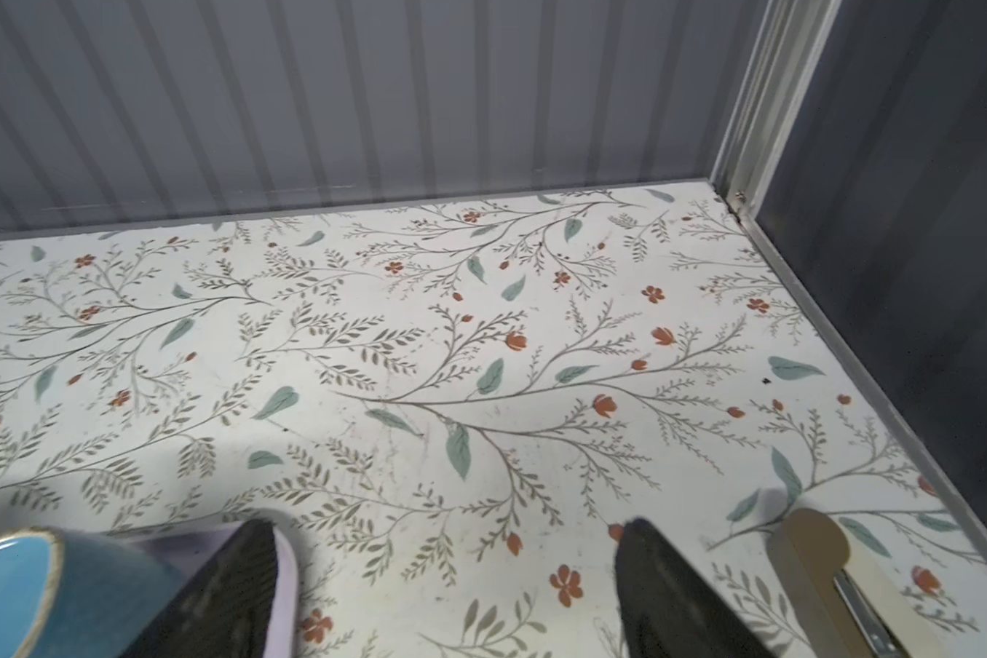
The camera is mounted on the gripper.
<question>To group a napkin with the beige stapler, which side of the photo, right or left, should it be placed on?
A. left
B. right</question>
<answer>B</answer>
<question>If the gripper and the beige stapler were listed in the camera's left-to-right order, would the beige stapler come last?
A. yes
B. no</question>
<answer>A</answer>
